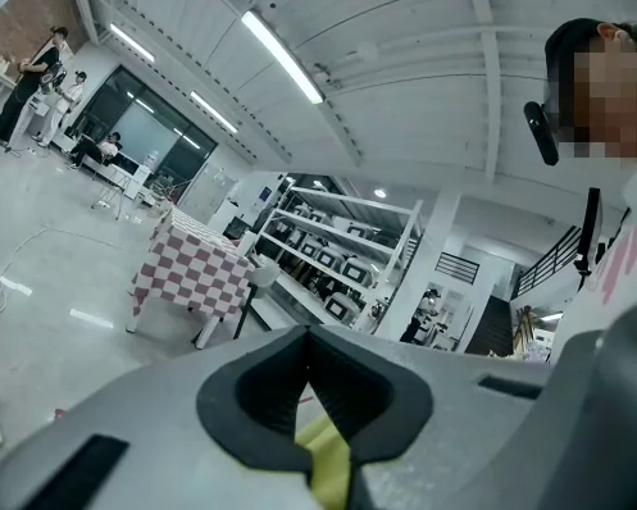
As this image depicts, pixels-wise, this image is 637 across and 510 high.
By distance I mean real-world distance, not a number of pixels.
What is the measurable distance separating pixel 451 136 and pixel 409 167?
83.8 centimetres

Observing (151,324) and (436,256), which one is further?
(436,256)

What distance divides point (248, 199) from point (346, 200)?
3.549 meters

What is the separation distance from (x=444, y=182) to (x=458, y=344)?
3030mm

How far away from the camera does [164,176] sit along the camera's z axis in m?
3.766

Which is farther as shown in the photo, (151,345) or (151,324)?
(151,324)

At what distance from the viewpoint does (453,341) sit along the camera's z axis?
3239 mm

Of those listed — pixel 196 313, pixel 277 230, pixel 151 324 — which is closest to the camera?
pixel 151 324

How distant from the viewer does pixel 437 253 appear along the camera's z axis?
6.770ft

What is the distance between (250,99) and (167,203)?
3226mm

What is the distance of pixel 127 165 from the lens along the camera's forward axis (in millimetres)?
3184

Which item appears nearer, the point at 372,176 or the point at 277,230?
the point at 372,176

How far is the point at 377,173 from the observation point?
2.912 metres

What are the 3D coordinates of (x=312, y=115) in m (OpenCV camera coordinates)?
(-0.070, -2.212, 2.628)

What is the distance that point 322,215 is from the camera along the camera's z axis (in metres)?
2.718

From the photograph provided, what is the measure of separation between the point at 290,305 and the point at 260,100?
11.864ft

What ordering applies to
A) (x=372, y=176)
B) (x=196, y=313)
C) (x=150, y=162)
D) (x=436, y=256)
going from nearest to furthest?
(x=196, y=313), (x=436, y=256), (x=372, y=176), (x=150, y=162)

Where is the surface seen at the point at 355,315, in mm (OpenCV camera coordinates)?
(383, 629, 1972)

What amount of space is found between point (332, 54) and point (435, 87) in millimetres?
1127

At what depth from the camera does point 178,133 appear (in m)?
3.591

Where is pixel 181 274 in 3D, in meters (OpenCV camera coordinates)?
(-0.831, 0.140, 1.027)

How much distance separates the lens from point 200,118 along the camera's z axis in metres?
3.653

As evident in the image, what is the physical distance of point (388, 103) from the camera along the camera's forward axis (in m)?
1.793
